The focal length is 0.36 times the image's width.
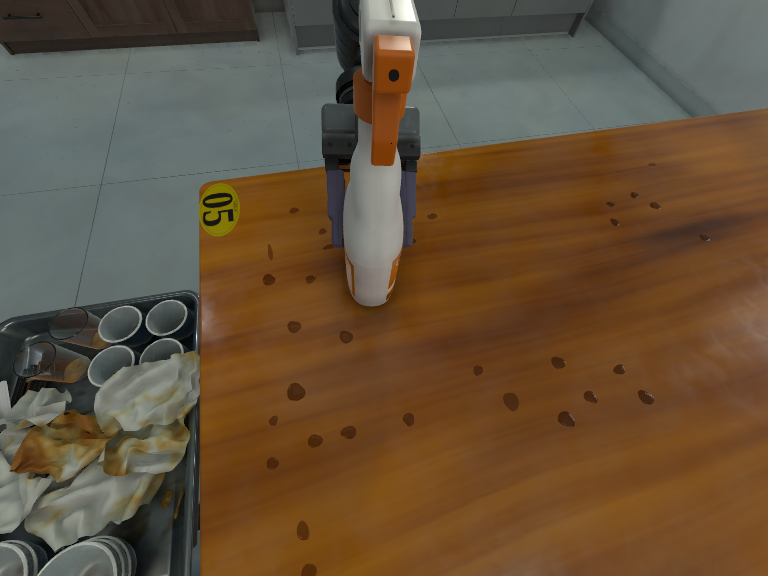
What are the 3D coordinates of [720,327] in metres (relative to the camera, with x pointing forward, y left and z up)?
(0.376, -0.424, -0.050)

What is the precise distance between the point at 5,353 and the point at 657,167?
3.921 ft

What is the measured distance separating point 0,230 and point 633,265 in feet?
6.773

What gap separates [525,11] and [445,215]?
8.407 ft

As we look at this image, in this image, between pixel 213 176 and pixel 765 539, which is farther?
pixel 213 176

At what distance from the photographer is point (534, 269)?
0.396m

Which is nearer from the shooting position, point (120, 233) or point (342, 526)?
point (342, 526)

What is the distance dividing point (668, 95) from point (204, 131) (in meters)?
2.924

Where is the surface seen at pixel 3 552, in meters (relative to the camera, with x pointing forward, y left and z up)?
(0.409, 0.523, -0.363)

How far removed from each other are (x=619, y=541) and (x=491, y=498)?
0.118 metres

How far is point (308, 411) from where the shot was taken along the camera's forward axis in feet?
0.983

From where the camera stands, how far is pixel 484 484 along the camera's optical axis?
28.2 cm

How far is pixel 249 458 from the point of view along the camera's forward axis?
27.8cm

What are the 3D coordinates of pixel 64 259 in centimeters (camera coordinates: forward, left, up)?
(116.8, 125.2, 11.2)

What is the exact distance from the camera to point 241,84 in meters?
1.740

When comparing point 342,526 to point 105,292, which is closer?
point 342,526

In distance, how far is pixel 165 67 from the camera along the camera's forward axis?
1763mm

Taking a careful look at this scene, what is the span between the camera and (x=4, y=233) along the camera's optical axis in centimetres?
120.0

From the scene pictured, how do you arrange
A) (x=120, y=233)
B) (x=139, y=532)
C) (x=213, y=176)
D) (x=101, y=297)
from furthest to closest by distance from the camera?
(x=213, y=176) > (x=120, y=233) > (x=101, y=297) > (x=139, y=532)

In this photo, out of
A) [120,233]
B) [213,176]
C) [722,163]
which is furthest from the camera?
[213,176]

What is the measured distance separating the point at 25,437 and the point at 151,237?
3.236 ft

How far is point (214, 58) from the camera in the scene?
183.7 cm

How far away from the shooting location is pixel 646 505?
28.3cm
